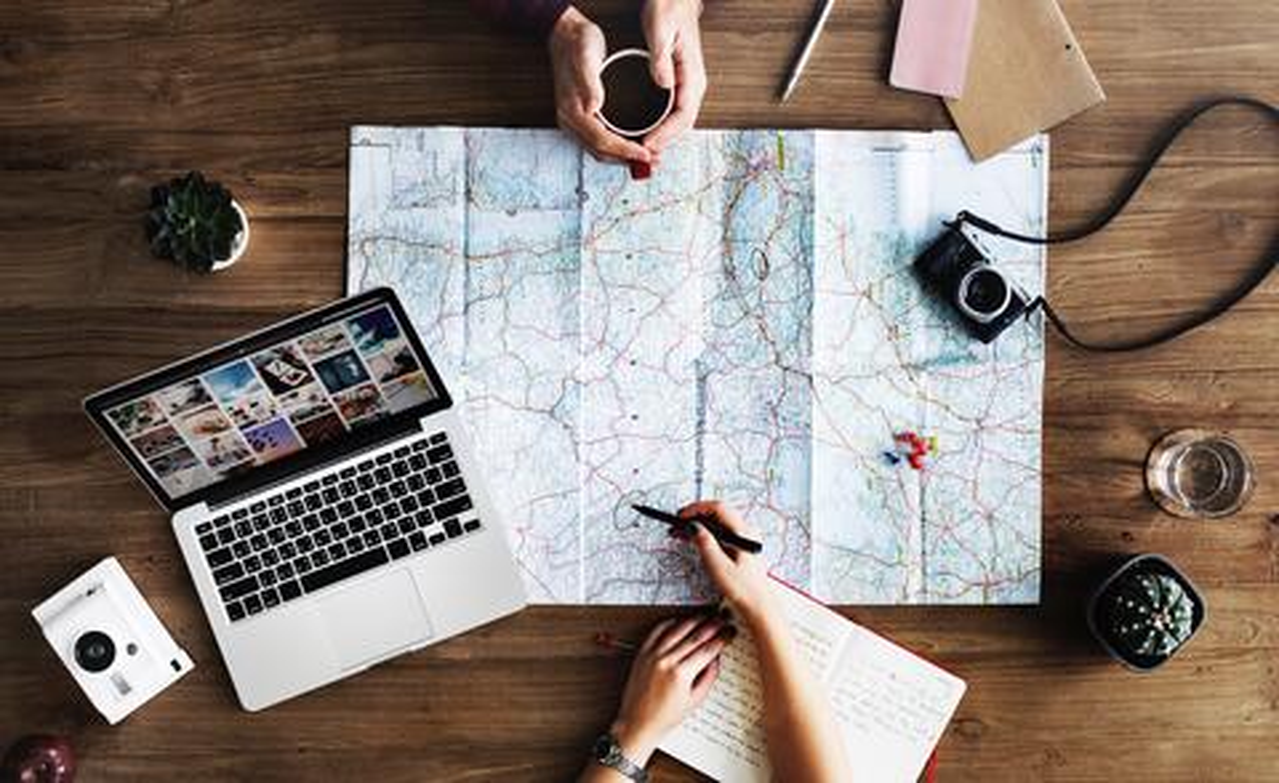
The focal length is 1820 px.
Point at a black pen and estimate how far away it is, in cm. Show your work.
Pixel: (704, 523)
Edge pixels: (632, 507), (763, 549)
Span in pixels = sqrt((763 - 632)^2 + (549 - 507)^2) = 138 px
Real span ≈ 13.9 cm
Depth = focal length * real span / span in pixels = 1820 * 13.9 / 138 = 183.3 cm
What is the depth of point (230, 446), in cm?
182.3
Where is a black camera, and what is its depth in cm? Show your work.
Pixel: (971, 283)
Edge pixels: (933, 243), (1008, 326)
Span in pixels = sqrt((1008 - 933)^2 + (326 - 243)^2) = 112 px
Real span ≈ 11.3 cm
Depth = focal length * real span / span in pixels = 1820 * 11.3 / 112 = 183.6 cm
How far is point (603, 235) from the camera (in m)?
1.873
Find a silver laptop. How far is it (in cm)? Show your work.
Pixel: (321, 496)
Edge pixels: (209, 352), (438, 640)
Span in pixels = sqrt((438 - 209)^2 + (640 - 352)^2) = 368 px
Real span ≈ 37.3 cm
Depth = focal length * real span / span in pixels = 1820 * 37.3 / 368 = 184.5 cm
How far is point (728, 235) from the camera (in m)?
1.874
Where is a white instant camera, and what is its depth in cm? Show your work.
Pixel: (110, 640)
Edge pixels: (70, 584), (150, 696)
Span in pixels = sqrt((150 - 70)^2 + (696 - 584)^2) = 138 px
Real span ≈ 13.9 cm
Depth = focal length * real span / span in pixels = 1820 * 13.9 / 138 = 183.3 cm
